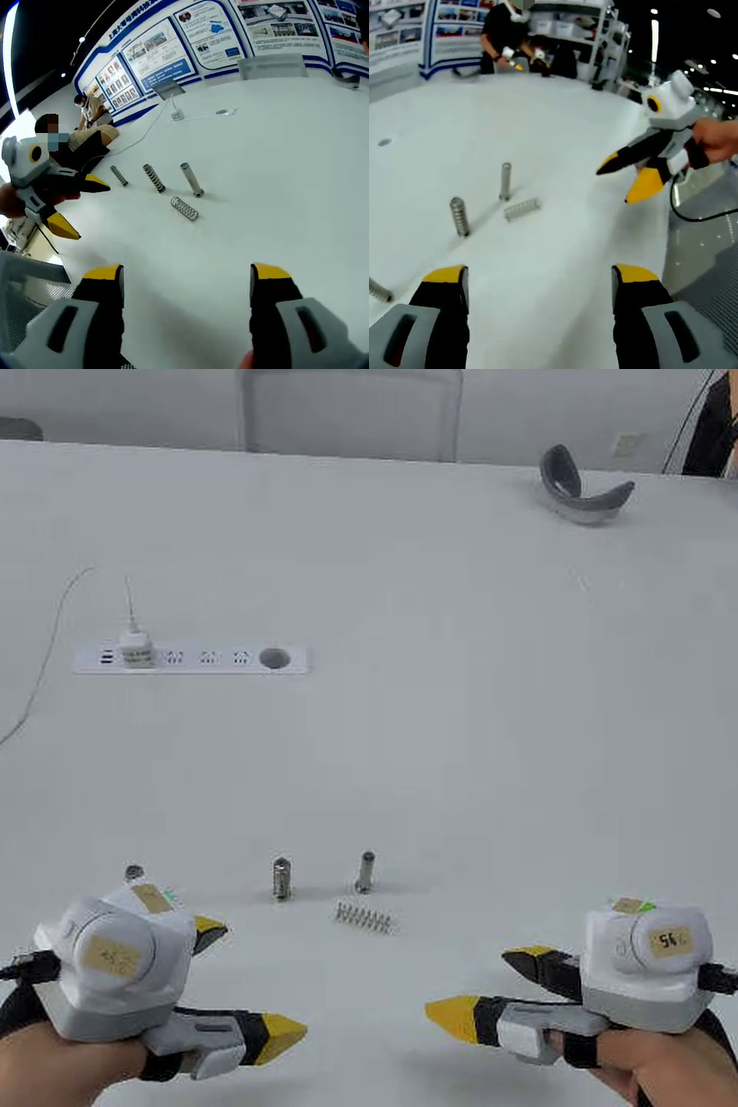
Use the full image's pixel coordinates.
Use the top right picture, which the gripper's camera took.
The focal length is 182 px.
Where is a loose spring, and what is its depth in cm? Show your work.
Position in the image: (523, 209)
Endpoints: (504, 216), (540, 201)
Size in pixels = sqrt((540 - 504)**2 + (216 - 201)**2) = 39 px
Actual size ~ 5.4 cm
Depth = focal length * actual size / size in pixels = 182 * 5.4 / 39 = 25.2 cm
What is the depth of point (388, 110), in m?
0.47
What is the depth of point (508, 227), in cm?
22.0
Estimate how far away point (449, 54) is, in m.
1.64
